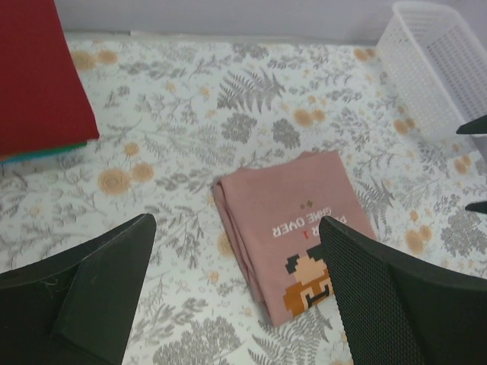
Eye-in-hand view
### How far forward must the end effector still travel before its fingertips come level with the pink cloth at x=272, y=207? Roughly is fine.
The pink cloth is 18 centimeters ahead.

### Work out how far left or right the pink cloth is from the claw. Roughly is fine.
5 centimeters right.

